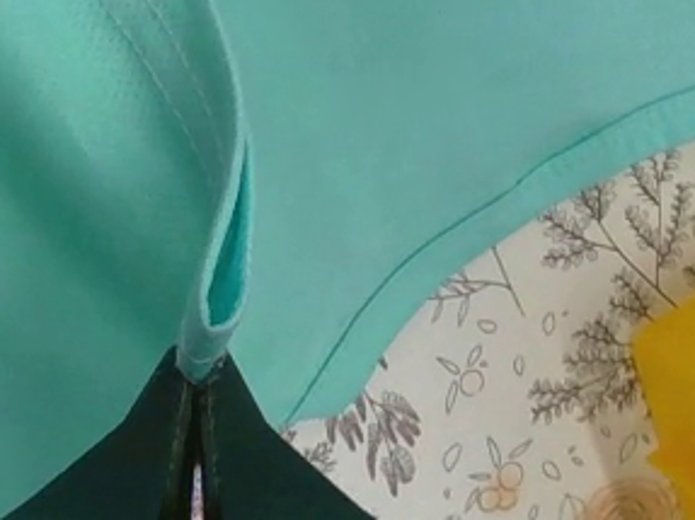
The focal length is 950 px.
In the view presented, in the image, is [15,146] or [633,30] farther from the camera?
[633,30]

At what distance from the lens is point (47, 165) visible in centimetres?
17.7

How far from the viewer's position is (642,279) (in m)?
0.302

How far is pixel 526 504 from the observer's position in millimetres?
310

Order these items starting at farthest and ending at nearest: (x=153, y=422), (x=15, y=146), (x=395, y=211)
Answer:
(x=395, y=211) > (x=15, y=146) > (x=153, y=422)

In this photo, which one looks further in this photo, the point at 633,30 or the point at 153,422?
the point at 633,30

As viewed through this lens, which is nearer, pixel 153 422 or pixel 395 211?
pixel 153 422

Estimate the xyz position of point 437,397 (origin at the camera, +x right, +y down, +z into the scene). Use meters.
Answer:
(0.025, 0.040, 0.286)

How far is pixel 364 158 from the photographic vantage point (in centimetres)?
25.6

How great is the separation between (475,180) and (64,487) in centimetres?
19.9

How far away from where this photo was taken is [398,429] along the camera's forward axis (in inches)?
11.19

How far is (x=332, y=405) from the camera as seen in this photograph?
27.3 centimetres

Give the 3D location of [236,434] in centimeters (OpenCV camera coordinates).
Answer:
(-1.2, 1.9, 10.2)

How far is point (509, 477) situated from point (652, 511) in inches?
2.30

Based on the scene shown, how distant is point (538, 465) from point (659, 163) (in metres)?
0.099

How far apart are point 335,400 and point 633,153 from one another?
0.111 meters

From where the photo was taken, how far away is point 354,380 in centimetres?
27.4

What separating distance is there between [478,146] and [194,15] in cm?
10.7

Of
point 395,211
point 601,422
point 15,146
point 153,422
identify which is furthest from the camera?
point 601,422

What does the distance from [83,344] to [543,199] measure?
148mm

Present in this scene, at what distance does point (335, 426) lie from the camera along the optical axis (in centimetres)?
27.6

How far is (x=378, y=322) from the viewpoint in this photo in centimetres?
27.1

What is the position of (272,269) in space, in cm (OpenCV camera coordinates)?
(-2.0, 0.3, 25.4)
